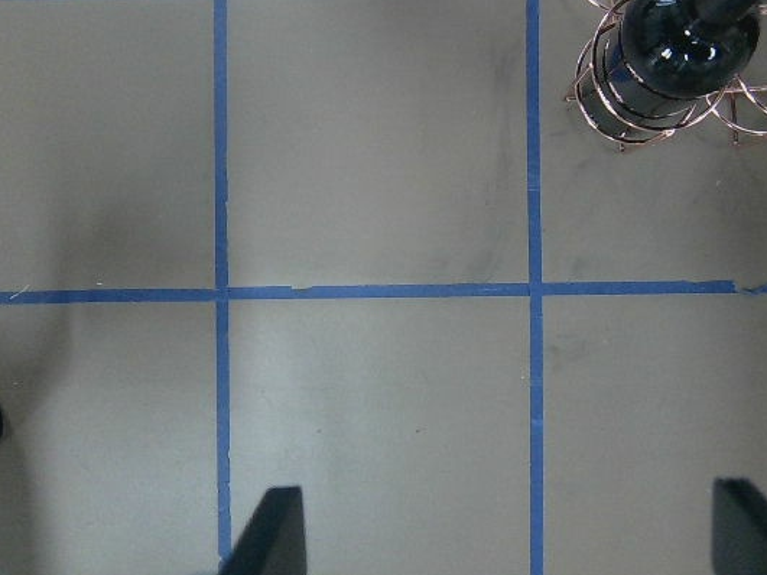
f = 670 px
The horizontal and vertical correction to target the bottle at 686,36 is 10.5cm right and 14.9cm up.
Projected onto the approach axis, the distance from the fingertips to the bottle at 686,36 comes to 19.2cm.
